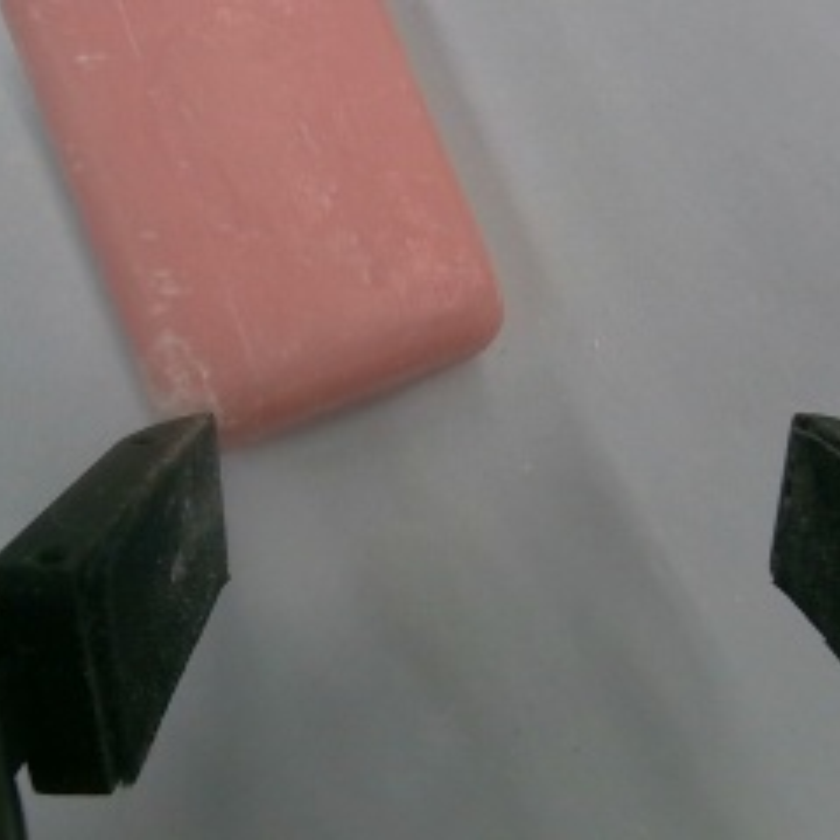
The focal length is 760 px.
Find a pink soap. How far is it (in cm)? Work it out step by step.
Pixel: (285, 236)
Opposite edges: (88, 236), (425, 108)
Span in pixels = √((425 - 88)² + (236 - 108)²) = 360 px
True span ≈ 4.9 cm
Depth = focal length × true span / span in pixels = 760 × 4.9 / 360 = 10.3 cm
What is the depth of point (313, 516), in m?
0.126
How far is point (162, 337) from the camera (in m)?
0.101
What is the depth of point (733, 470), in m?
0.134
